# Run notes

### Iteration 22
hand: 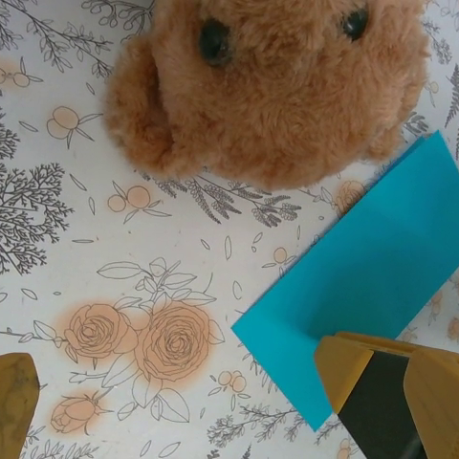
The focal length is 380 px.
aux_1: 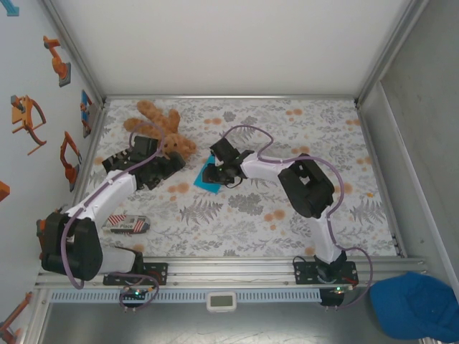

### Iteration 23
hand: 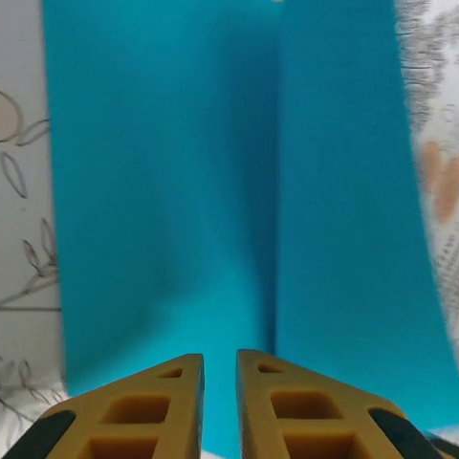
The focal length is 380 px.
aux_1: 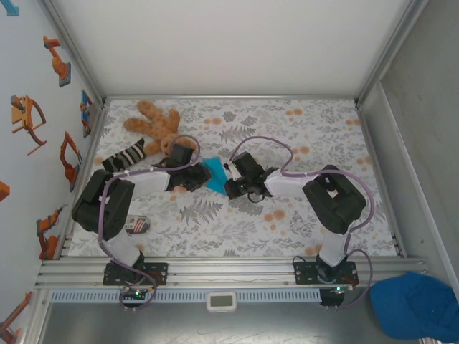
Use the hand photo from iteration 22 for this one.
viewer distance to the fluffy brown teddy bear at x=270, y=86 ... 5 inches.
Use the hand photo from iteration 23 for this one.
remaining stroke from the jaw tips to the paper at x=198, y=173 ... 1 inch.
